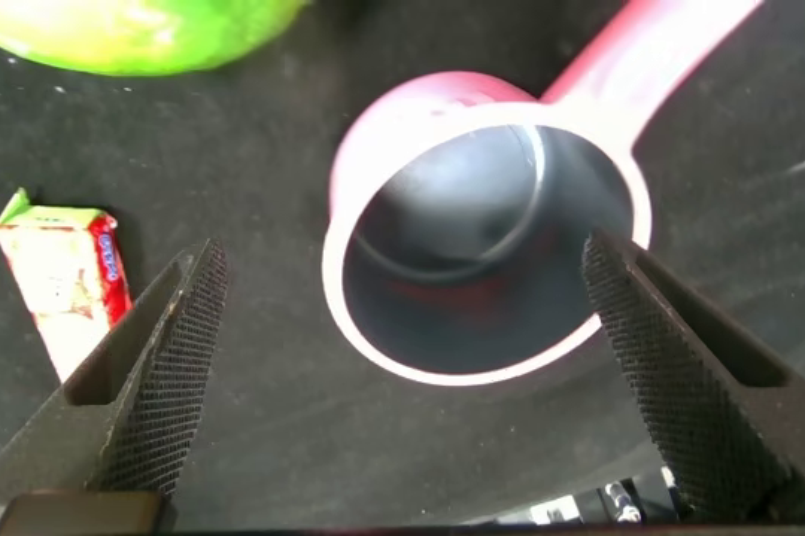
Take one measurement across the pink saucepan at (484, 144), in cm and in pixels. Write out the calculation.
Physical size ≈ 8.1 cm
Edges: (382, 98), (650, 220)
Size in pixels = sqrt((650 - 382)^2 + (220 - 98)^2) = 294 px
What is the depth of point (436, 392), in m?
0.230
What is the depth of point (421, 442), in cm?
25.1
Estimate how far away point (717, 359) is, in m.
0.083
